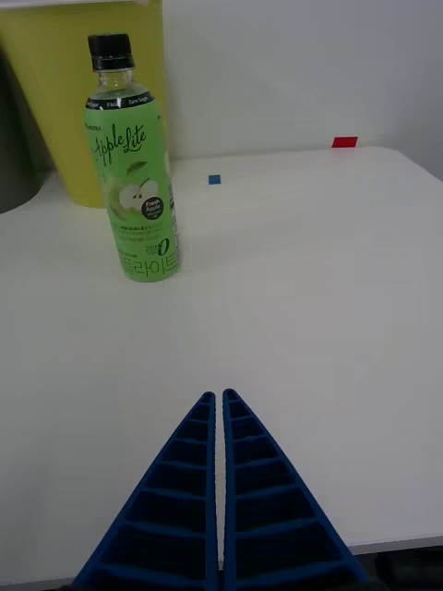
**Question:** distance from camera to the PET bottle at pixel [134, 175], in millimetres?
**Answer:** 296 millimetres

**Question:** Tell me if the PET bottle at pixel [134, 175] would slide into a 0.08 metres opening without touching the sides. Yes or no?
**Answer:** yes

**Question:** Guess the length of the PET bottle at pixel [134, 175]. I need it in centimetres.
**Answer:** 20.2 centimetres

